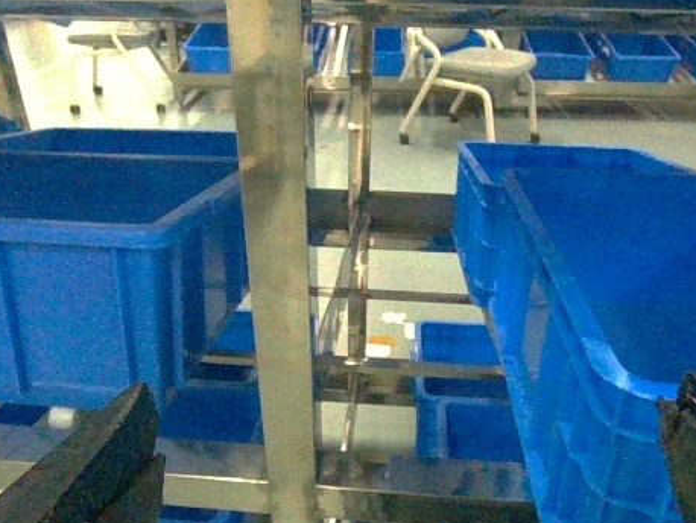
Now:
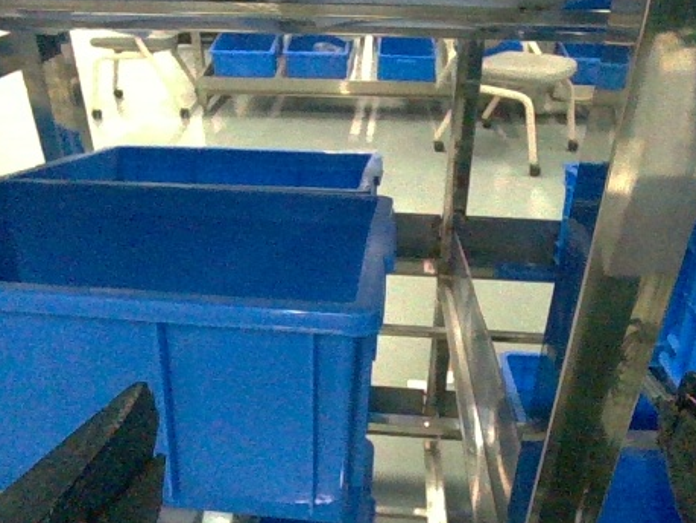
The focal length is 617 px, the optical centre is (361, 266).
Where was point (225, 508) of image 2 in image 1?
[66, 403]
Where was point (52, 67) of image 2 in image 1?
out of view
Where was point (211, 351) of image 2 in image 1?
[39, 265]
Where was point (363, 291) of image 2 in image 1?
[164, 217]
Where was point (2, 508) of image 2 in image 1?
on the gripper
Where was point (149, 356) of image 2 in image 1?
out of view
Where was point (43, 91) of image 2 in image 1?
out of view
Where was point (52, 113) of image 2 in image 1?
out of view
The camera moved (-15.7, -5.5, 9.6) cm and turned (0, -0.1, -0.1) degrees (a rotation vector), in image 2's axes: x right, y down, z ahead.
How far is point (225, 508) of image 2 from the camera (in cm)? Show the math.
Match in image 1: (66, 403)
Lens distortion: small
Without the rotation = (66, 403) rotated by (0, 0.1, 0.1) degrees = (67, 402)
Parallax in x = 67 − 225 = -158 px
Pixels from centre = 67 − 361 = -294 px
Depth = (focal length × move right − pixels from centre × move ahead) / parallax = (617 × (-15.7) − (-294) × 9.6) / (-158) = (-9686.9 − (-2822.4)) / (-158) = -6864.5 / (-158) = 43.4 cm
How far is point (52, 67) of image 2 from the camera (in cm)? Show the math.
Match in image 1: out of view, so can't triangulate
Depth ≈ 96.3 cm
